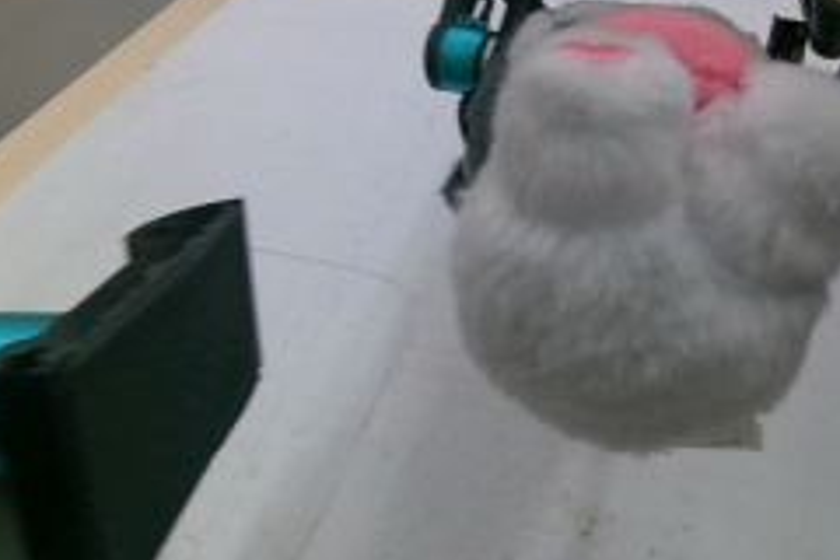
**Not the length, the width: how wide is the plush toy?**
4 centimeters

